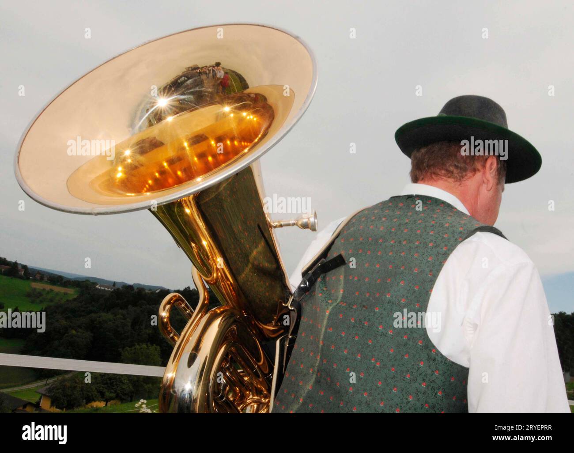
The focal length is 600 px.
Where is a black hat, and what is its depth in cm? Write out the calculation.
Location: (474, 126)
Opposite edges: (403, 124), (539, 154)
Size in the image = sqrt((539 - 403)^2 + (154 - 124)^2) = 139 px
Actual size ≈ 31.6 cm
Distance from the camera = focal length * actual size / size in the image = 600 * 31.6 / 139 = 136.4 cm
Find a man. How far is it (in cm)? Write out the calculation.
Location: (428, 288)
Opposite edges: (380, 410), (500, 107)
Size in the image = sqrt((500 - 380)^2 + (410 - 107)^2) = 326 px
Actual size ≈ 62.4 cm
Distance from the camera = focal length * actual size / size in the image = 600 * 62.4 / 326 = 114.8 cm
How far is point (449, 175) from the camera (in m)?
1.308
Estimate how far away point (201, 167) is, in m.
1.443
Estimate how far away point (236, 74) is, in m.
1.448
